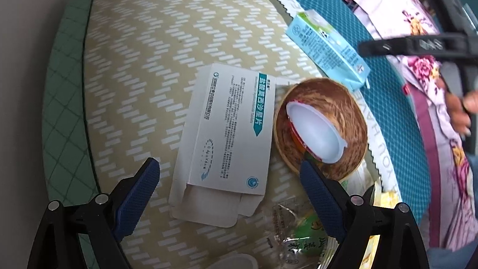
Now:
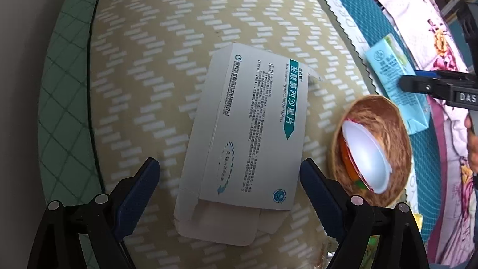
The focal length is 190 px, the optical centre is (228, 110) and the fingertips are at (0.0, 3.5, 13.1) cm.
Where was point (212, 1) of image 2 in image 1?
[177, 16]
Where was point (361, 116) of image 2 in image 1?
[310, 99]
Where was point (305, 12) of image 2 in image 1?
[260, 17]
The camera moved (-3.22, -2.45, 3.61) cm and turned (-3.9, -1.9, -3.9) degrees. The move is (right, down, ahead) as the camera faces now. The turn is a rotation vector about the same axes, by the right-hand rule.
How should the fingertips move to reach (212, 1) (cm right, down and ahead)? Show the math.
Same point in image 1: (177, 16)
Lens distortion: too large to triangulate
Depth by eye: about 17.5 cm
Right of the camera: about -1.7 cm
Down from the camera: about -11.5 cm
Offset = (right, down, depth) - fingertips = (-1.7, -11.5, 17.5) - (0.0, 3.5, 13.1) = (-1.7, -15.0, 4.4) cm
Between the fingers? no
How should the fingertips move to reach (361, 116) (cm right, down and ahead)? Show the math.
Same point in image 1: (310, 99)
Lens distortion: too large to triangulate
Depth by eye: about 14.6 cm
Right of the camera: about 12.5 cm
Down from the camera: about 0.6 cm
Offset = (right, down, depth) - fingertips = (12.5, 0.6, 14.6) - (0.0, 3.5, 13.1) = (12.5, -2.9, 1.5) cm
Between the fingers? no
